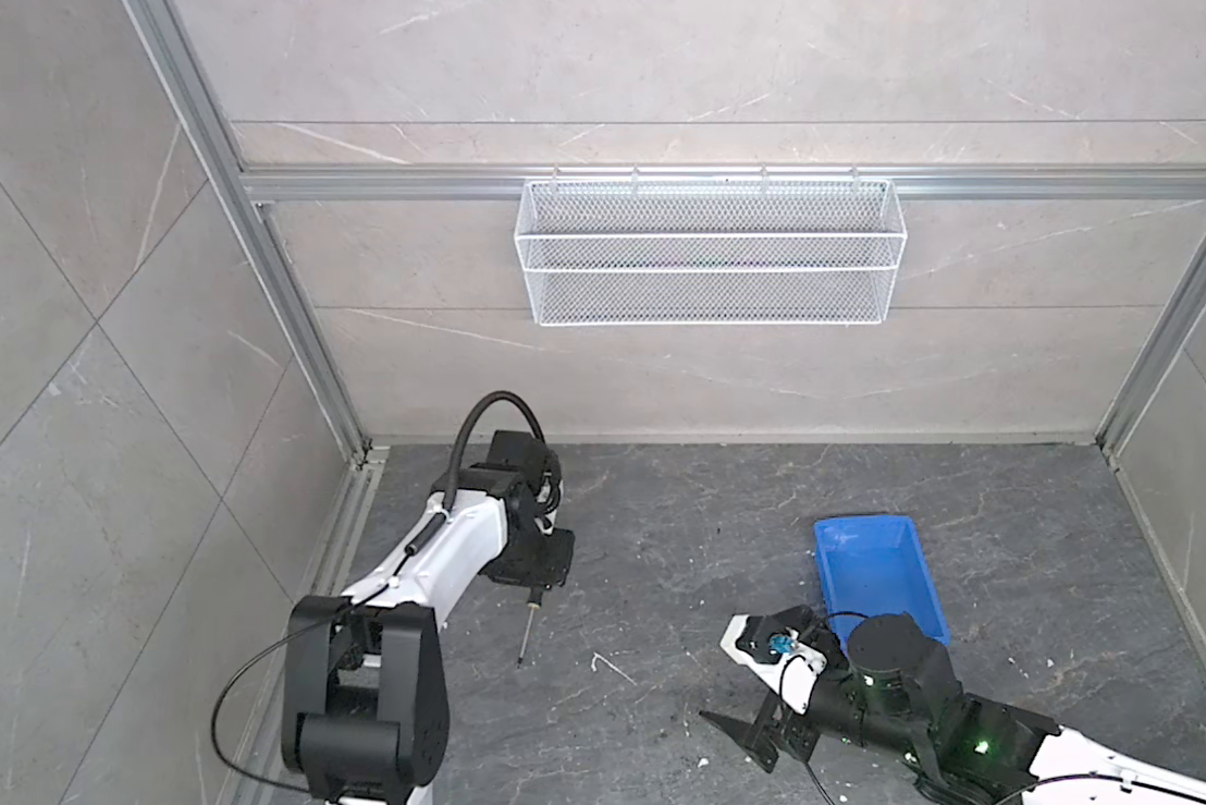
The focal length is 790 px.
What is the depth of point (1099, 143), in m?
0.925
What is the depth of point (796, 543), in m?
1.115
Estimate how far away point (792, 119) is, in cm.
89.5
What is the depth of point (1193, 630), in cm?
108.4
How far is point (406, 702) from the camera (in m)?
0.517
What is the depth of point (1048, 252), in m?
1.030
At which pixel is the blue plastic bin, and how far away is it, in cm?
(877, 566), 107.6 cm
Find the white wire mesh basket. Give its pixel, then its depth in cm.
(763, 263), 90.1 cm
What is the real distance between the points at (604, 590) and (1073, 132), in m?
0.792
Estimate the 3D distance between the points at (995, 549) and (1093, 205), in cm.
45.6
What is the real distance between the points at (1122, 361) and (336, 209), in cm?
109.7
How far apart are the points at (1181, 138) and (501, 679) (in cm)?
103.1
